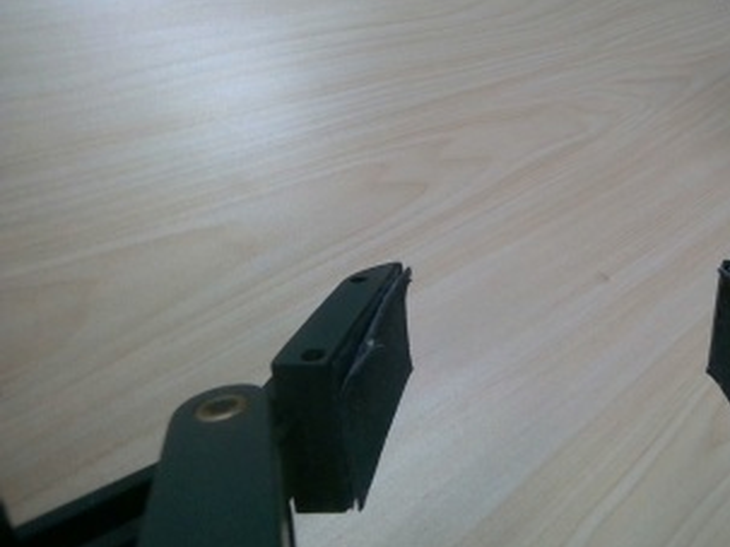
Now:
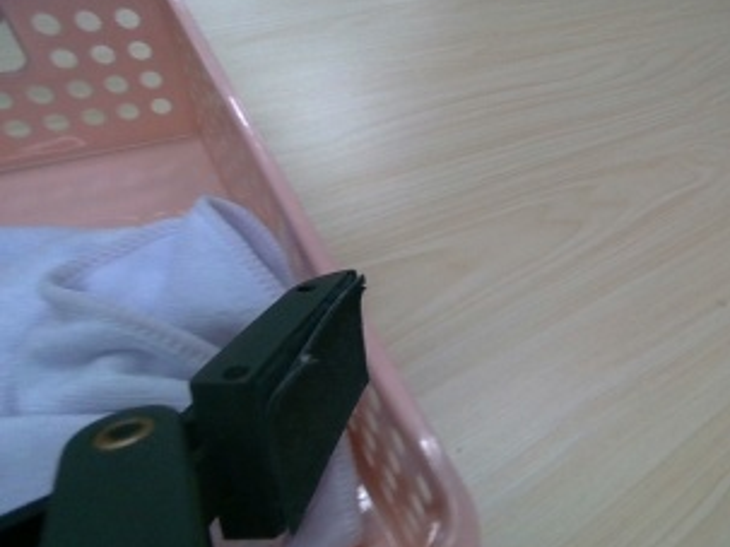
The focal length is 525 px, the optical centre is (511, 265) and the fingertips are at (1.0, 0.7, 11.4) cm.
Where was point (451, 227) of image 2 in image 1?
[244, 195]
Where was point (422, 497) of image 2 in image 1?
out of view
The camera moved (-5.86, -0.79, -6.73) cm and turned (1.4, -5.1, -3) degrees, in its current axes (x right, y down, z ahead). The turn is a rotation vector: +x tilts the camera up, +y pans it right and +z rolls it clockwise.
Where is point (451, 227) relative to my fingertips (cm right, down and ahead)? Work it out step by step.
Match in image 1: (244, 195)
Lens distortion: small
With the camera's turn undone = (244, 195) rotated by (-1.4, 5.1, 3) degrees = (305, 198)
Disparity in x = 305 - 451 = -146 px
Pixels from centre = 305 - 511 = -206 px
Depth = (focal length · move right - pixels from centre · move ahead) / disparity = (525 · (-5.86) - (-206) · (-6.73)) / (-146) = (-3076.5 - 1386.38) / (-146) = -4462.88 / (-146) = 30.6 cm
Right of the camera = (x - centre x) · depth / focal length = (451 - 511) · 30.6 / 525 = -3.5 cm
Down from the camera = (y - centre y) · depth / focal length = (227 - 265) · 30.6 / 525 = -2.2 cm
From the fingertips = (right, down, depth) - fingertips = (-3.5, -2.2, 30.6) - (1.0, 0.7, 11.4) = (-4.5, -2.9, 19.2) cm
Would closing now pinch that exact spot? no
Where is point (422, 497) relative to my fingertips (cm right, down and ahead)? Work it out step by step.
Match in image 1: out of view, so can't triangulate
Depth ≈ 14.8 cm
Right of the camera = (x - centre x) · depth / focal length = (422 - 511) · 14.8 / 525 = -2.5 cm
Down from the camera = (y - centre y) · depth / focal length = (497 - 265) · 14.8 / 525 = 6.5 cm
From the fingertips = (right, down, depth) - fingertips = (-2.5, 6.5, 14.8) - (1.0, 0.7, 11.4) = (-3.5, 5.8, 3.4) cm
Would closing now pinch that exact spot? no
